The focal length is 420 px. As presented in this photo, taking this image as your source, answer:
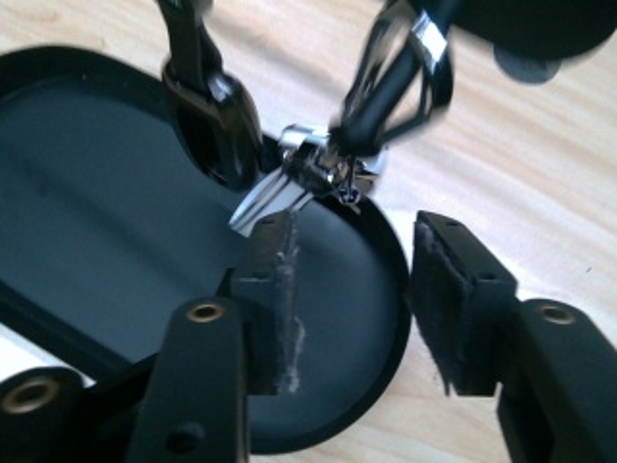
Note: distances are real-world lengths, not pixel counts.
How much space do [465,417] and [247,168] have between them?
0.180 meters

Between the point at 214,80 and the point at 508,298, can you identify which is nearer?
the point at 508,298

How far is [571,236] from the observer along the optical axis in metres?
0.259

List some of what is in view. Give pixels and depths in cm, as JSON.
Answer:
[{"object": "glossy bowl", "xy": [216, 120], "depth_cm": 14.7}]

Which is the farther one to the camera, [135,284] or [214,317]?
[135,284]

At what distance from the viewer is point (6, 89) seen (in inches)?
10.48

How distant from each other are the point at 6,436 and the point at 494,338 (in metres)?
0.073

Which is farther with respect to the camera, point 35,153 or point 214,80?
point 35,153

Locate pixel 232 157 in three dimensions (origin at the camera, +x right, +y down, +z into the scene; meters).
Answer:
(-0.029, -0.028, 0.162)

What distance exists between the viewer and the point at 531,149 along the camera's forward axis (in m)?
0.275

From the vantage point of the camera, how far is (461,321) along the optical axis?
0.243ft

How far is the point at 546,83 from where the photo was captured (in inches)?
11.40

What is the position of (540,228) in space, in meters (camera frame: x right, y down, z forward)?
(0.147, -0.002, 0.260)

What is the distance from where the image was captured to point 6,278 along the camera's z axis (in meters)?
0.243

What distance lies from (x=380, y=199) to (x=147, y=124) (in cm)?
15.6

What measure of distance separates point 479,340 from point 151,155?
0.785 feet

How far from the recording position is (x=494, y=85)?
28.8 cm

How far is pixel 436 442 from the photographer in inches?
8.87
